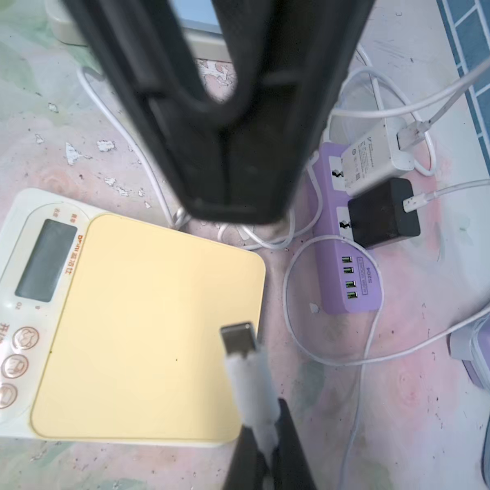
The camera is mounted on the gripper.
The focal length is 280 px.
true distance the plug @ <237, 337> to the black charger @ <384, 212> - 20 centimeters
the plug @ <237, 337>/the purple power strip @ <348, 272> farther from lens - the purple power strip
